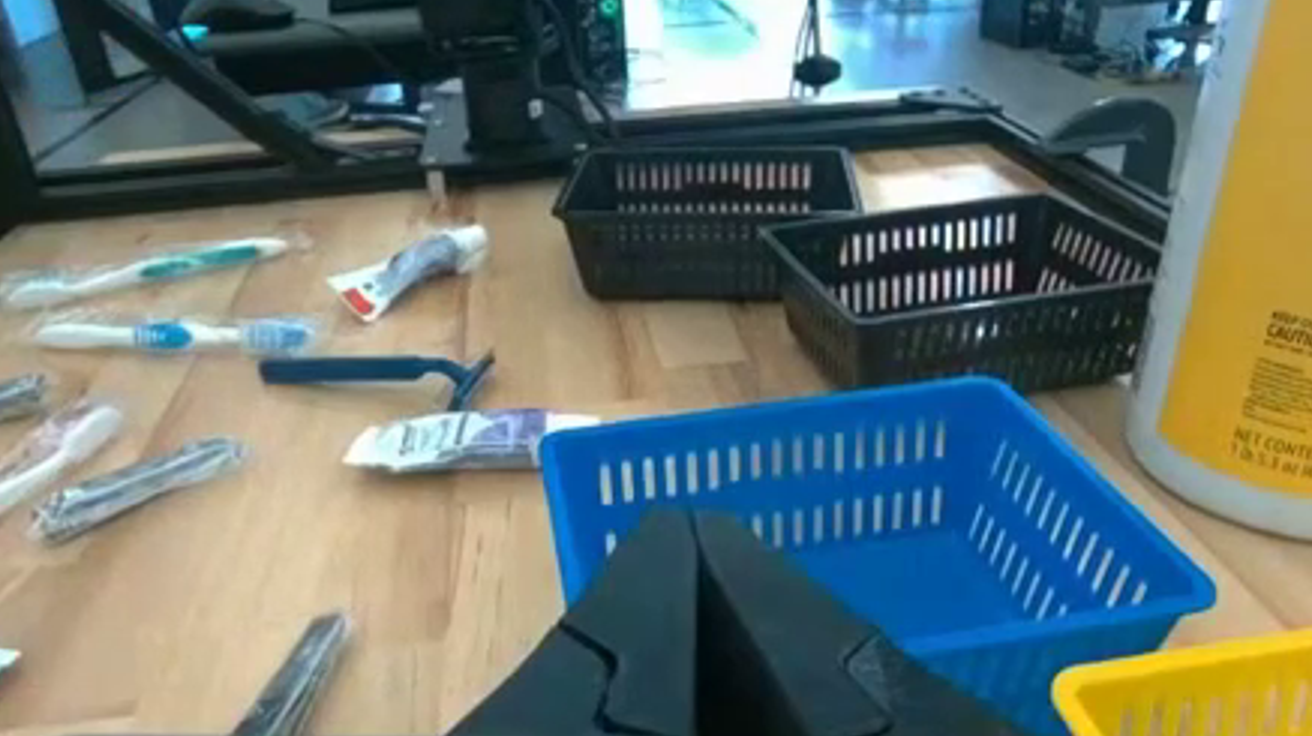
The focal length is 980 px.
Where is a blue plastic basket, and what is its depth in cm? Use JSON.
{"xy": [920, 491], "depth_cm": 32.7}
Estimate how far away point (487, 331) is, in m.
0.502
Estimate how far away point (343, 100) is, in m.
1.032
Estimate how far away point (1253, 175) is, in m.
0.295
